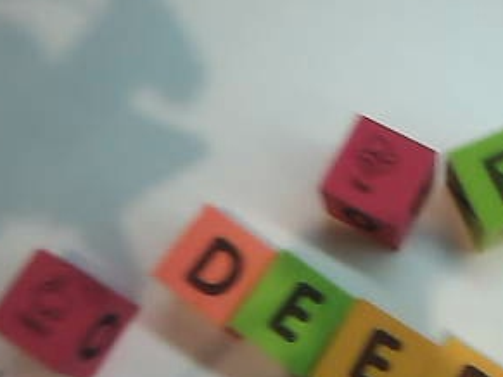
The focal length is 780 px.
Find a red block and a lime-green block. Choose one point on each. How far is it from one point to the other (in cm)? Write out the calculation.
Red block: pixel (375, 187), depth ≈ 43.4 cm
Lime-green block: pixel (294, 310), depth ≈ 41.7 cm
Offset in the image plane ≈ 7.8 cm
Depth offset = 43.4 - 41.7 = 1.7 cm
Straight-line distance = sqrt(offset in the image plane^2 + depth offset^2) = sqrt(7.8^2 + 1.7^2) = 8.0 cm
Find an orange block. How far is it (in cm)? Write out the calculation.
Position in the image: (215, 265)
Opposite edges: (187, 300), (242, 226)
Size in the image = sqrt((242 - 187)^2 + (300 - 226)^2) = 92 px
Physical size ≈ 4.9 cm
Distance = focal length * physical size / size in the image = 780 * 4.9 / 92 = 41.5 cm
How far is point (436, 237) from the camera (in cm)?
47.5
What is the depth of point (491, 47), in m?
0.510
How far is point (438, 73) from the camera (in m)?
0.507
